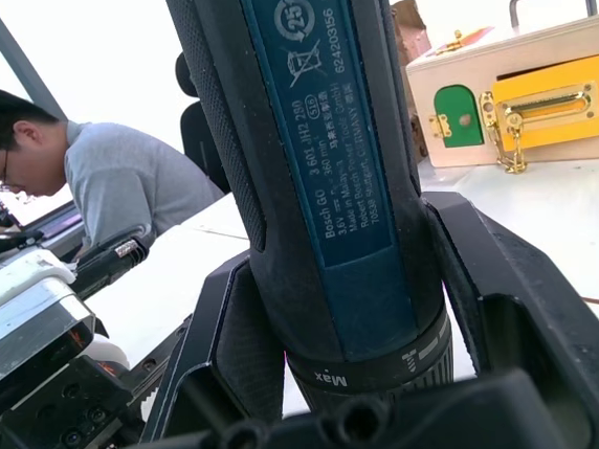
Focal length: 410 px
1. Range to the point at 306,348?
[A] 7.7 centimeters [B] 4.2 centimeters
A
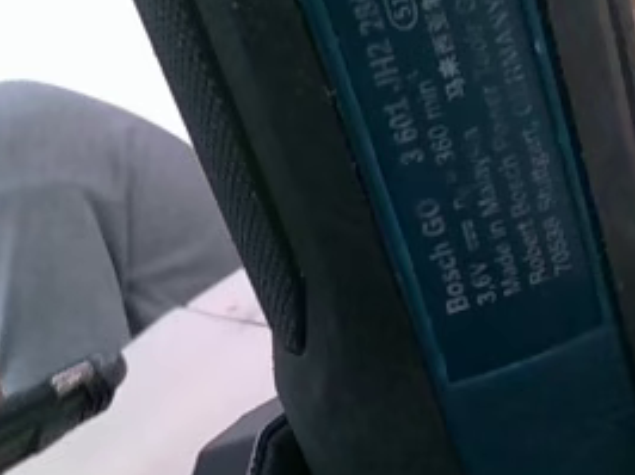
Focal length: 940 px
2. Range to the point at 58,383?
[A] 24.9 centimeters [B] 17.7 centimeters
B
